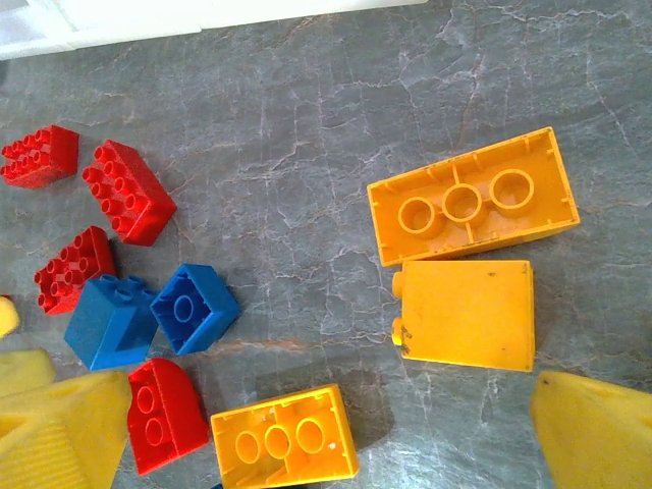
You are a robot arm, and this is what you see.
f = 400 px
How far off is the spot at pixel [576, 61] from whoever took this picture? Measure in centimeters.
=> Roughly 14.3 cm.
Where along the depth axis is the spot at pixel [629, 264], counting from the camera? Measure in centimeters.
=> Roughly 12.8 cm.
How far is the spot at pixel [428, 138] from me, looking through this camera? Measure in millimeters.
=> Roughly 166 mm.
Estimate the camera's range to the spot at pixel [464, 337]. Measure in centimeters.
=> Roughly 12.0 cm.
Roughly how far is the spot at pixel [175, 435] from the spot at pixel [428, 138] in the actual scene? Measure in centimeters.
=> Roughly 17.7 cm.
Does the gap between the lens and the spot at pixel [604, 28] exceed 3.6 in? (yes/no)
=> Yes.
